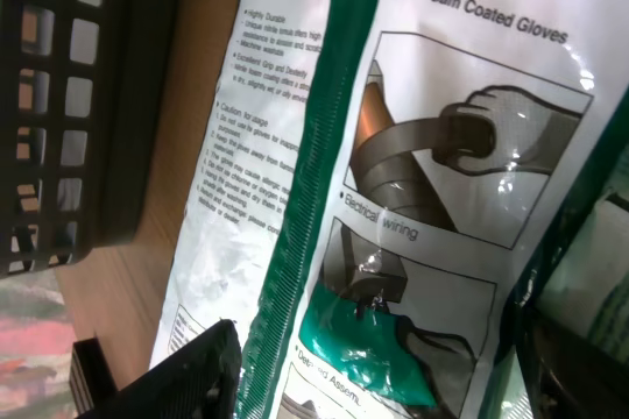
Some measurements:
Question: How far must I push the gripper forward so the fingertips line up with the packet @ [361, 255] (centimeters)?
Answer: 0.9

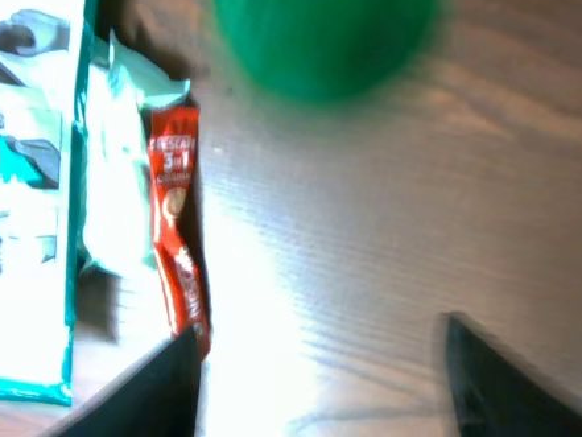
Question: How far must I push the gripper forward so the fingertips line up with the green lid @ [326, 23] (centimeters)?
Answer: 17.3

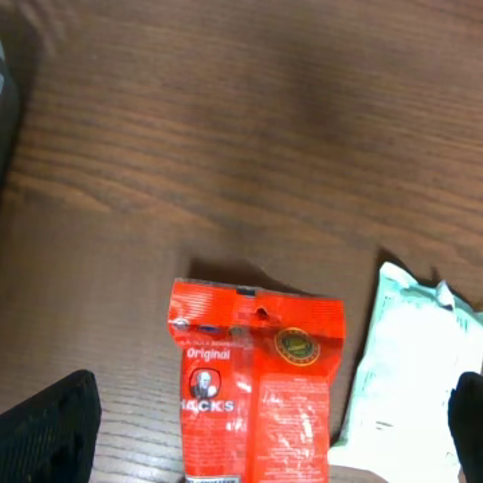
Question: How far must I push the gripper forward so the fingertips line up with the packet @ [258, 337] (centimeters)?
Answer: 13.9

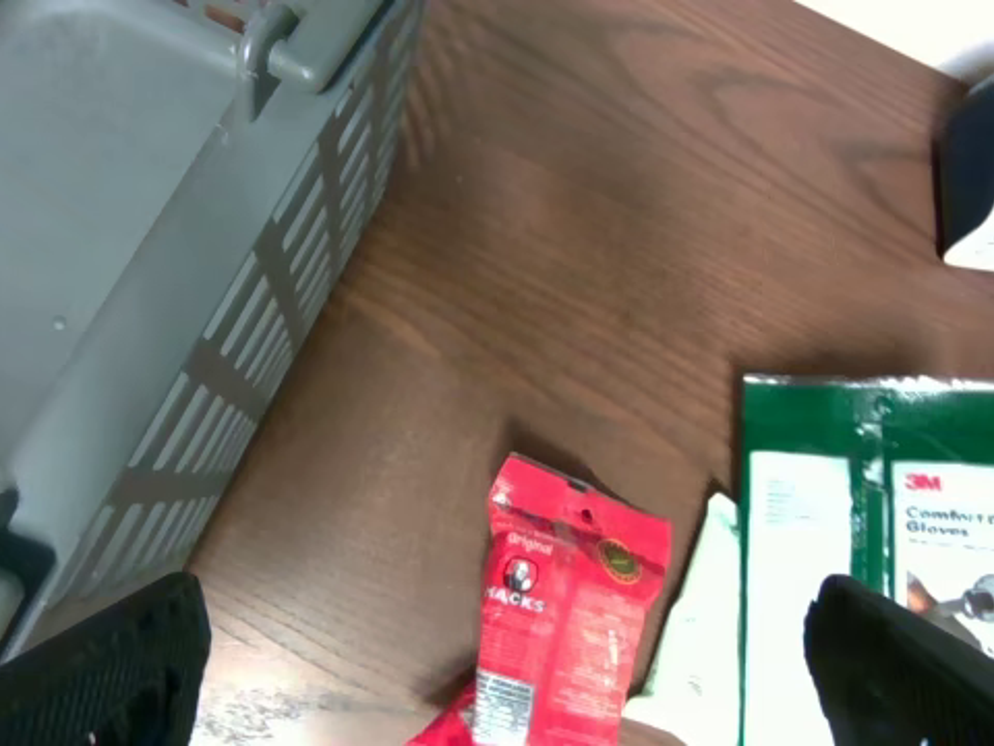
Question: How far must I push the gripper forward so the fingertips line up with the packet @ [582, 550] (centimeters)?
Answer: 20.6

